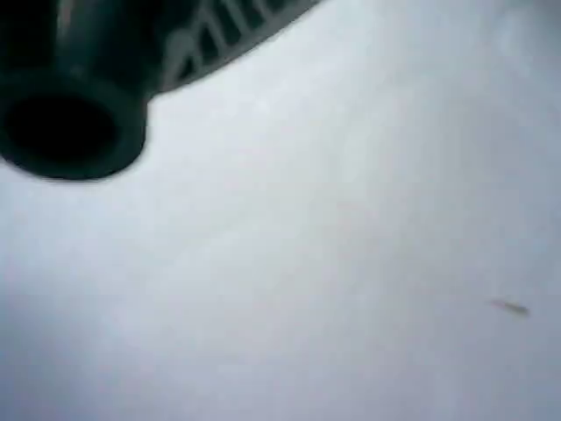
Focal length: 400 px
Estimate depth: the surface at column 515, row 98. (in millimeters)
I'd estimate 162 millimeters.
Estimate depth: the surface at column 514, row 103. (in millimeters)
I'd estimate 163 millimeters.
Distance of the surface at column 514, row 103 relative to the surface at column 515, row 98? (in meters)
The distance is about 0.002 meters.
